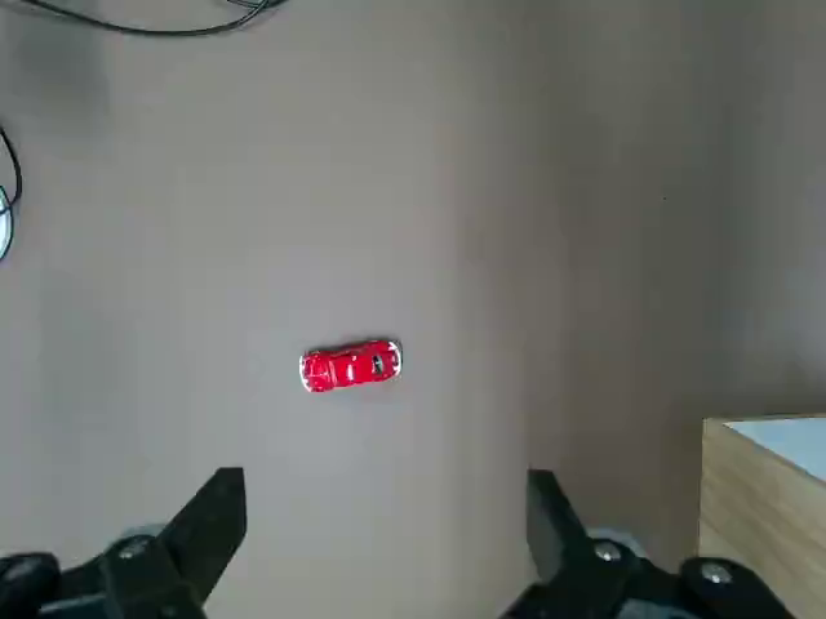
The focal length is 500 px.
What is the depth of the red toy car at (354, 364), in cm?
57.5
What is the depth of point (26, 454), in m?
0.61
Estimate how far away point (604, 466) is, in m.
0.60
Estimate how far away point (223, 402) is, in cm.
59.5
